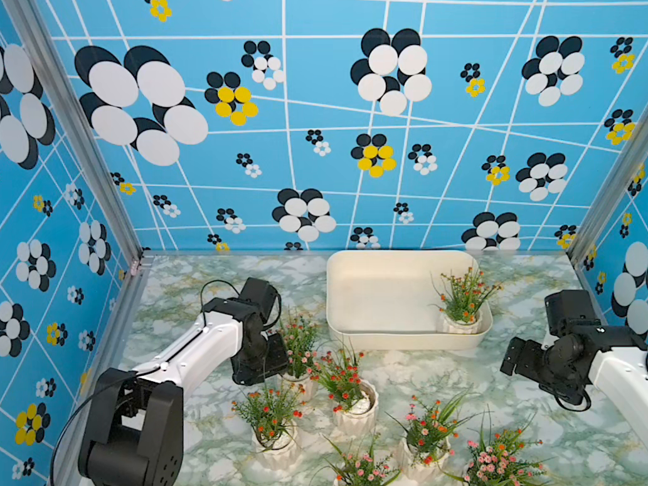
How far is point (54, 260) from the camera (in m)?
0.920
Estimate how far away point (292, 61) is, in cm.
89.5
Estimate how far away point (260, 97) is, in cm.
94.2
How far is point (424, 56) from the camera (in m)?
0.888
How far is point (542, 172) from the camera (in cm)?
108.3
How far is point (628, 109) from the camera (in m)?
0.961
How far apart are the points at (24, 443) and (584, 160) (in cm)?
129.1
